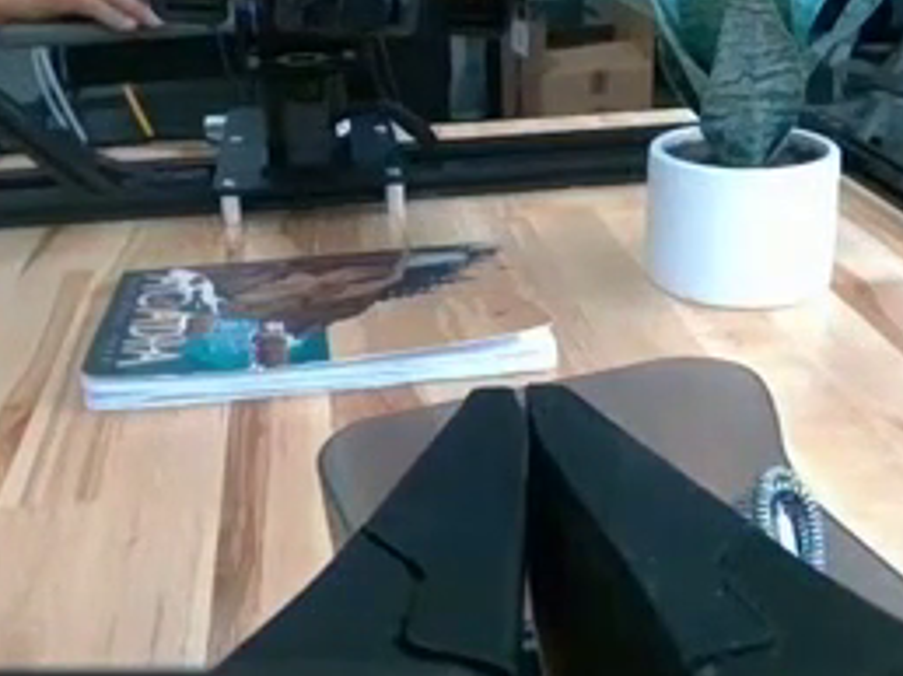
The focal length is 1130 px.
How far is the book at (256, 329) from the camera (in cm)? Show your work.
Physical size ≈ 21.7 cm
Opposite edges: (93, 344), (532, 306)
Size in pixels = sqrt((532 - 93)^2 + (344 - 306)^2) = 441 px
Depth = focal length * physical size / size in pixels = 1130 * 21.7 / 441 = 55.6 cm
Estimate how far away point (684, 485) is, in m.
0.081
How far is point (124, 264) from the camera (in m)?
0.659
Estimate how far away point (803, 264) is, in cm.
57.3
